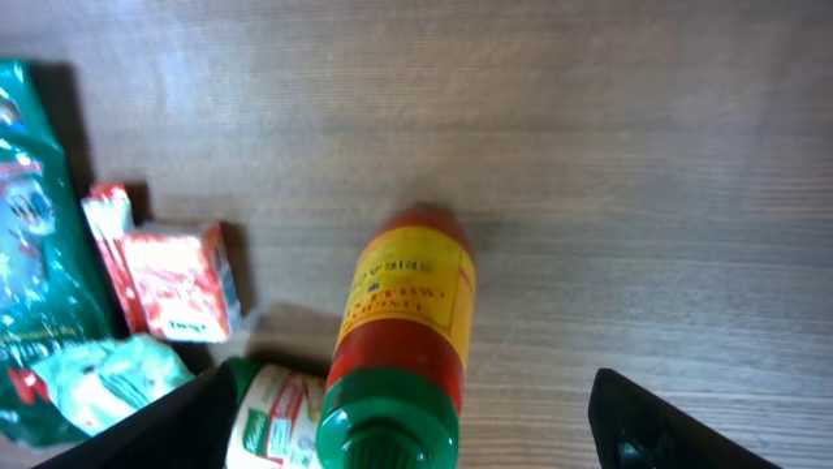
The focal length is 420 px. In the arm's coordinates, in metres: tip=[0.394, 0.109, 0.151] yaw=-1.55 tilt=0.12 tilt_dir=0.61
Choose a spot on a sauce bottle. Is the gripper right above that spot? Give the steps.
Sauce bottle: pixel (388, 427)
Where the gripper would land: (426, 257)
Gap right in the image ≈ -0.007 m
Gap up in the image ≈ -0.022 m
Image right, in the arm's axes = (cos(yaw), sin(yaw)) = (cos(-1.55), sin(-1.55)) = (0.021, -1.000)
Image up, in the arm's axes = (-sin(yaw), cos(yaw)) = (1.000, 0.021)
Move = gap right * image right + gap up * image up = -0.007 * (0.021, -1.000) + (-0.022) * (1.000, 0.021) = (-0.022, 0.007) m
Target = tip + move = (0.394, 0.109) + (-0.022, 0.007) = (0.372, 0.116) m
Length of the move = sqrt((-0.022)^2 + 0.007^2) = 0.023 m
Lined up (within 0.02 m)? 0.023 >= 0.02, so no
